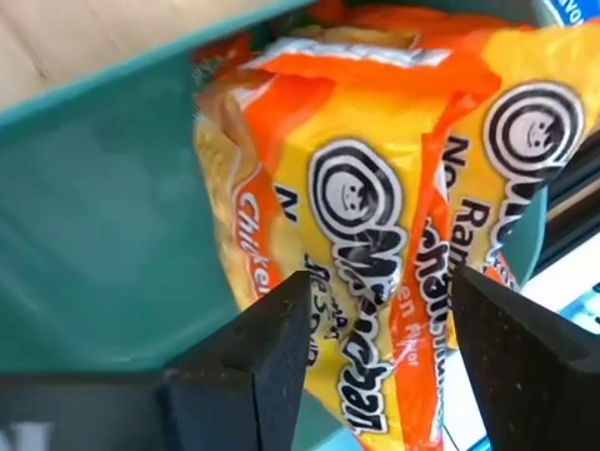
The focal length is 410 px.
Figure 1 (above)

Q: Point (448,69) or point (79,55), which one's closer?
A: point (448,69)
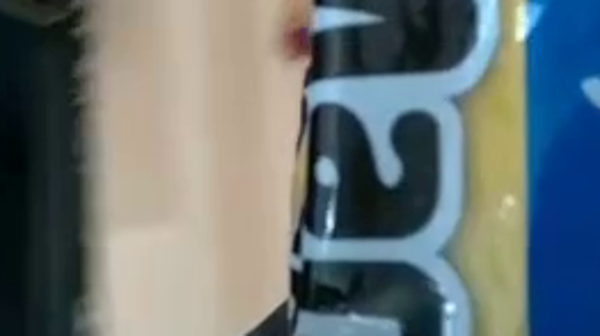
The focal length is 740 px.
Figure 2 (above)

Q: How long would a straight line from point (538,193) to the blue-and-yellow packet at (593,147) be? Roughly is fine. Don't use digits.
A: six millimetres
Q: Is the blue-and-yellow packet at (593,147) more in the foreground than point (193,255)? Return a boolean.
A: true
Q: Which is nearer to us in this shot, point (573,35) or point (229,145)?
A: point (573,35)
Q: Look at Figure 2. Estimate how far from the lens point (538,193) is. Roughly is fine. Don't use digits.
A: fifty-eight millimetres
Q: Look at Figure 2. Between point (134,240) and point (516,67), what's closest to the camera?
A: point (516,67)
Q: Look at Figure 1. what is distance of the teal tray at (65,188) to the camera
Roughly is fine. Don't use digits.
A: one hundred fifty-nine millimetres
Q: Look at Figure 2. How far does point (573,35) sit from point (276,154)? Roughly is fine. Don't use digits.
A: two hundred ninety-five millimetres
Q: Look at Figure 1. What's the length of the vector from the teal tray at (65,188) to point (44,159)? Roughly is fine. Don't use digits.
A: twelve millimetres
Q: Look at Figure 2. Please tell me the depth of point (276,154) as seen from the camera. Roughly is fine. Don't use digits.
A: three hundred fifty-one millimetres
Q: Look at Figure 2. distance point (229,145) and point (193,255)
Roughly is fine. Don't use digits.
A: fifty-four millimetres
